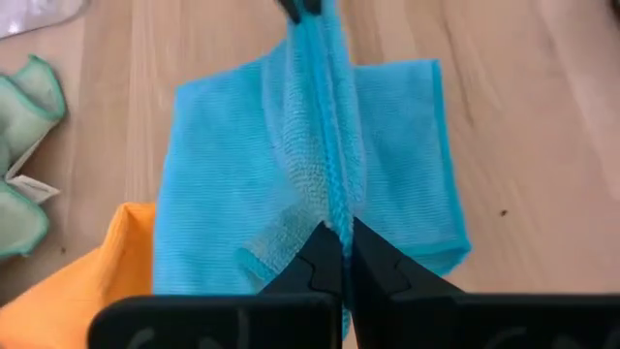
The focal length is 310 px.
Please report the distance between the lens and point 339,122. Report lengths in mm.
110 millimetres.
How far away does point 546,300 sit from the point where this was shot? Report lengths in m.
0.035 metres.
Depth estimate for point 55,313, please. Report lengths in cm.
16.5 centimetres.
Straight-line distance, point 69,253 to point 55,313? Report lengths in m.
0.073 metres.
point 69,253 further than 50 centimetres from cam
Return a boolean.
False
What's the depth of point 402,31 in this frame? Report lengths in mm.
226 millimetres.
